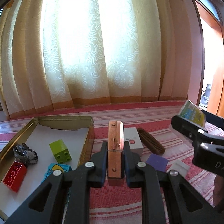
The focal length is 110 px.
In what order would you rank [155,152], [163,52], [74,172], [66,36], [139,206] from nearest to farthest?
[74,172], [139,206], [155,152], [66,36], [163,52]

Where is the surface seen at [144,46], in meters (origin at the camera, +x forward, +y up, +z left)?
(0.398, 0.302, -0.144)

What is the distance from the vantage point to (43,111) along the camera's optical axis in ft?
1.321

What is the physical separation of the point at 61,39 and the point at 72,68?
141 millimetres

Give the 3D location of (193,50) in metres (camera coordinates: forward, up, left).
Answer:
(0.465, 0.432, -0.544)

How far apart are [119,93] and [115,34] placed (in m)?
0.265

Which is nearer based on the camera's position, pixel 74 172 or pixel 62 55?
pixel 74 172

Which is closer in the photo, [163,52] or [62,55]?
[62,55]

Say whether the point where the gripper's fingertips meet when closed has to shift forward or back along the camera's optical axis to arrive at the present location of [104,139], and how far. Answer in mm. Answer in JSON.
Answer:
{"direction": "forward", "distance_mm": 131}

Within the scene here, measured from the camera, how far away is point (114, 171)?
0.087 meters

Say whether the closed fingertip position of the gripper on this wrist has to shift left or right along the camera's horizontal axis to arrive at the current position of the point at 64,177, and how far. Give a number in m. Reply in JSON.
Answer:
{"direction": "left", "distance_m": 0.041}

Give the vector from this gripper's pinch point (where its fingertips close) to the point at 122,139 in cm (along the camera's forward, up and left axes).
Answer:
(-1.5, 1.2, -0.8)

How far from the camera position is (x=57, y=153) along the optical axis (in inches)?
6.43

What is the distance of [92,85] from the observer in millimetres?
409

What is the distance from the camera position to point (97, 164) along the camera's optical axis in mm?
78

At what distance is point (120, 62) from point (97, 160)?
0.401 meters

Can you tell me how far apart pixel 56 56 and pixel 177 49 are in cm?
55.3

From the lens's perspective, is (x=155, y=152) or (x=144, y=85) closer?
(x=155, y=152)

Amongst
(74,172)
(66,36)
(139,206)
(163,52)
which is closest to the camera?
(74,172)

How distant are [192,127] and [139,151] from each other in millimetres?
128

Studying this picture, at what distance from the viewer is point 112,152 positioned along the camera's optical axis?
98 mm

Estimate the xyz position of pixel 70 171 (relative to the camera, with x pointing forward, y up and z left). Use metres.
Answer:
(0.070, -0.048, 0.034)

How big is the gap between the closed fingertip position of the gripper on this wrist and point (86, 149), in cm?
7.2

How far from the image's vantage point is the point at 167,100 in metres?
0.525

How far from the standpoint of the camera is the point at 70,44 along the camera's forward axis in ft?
1.112

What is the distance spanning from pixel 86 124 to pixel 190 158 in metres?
0.275

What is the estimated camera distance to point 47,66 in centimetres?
31.5
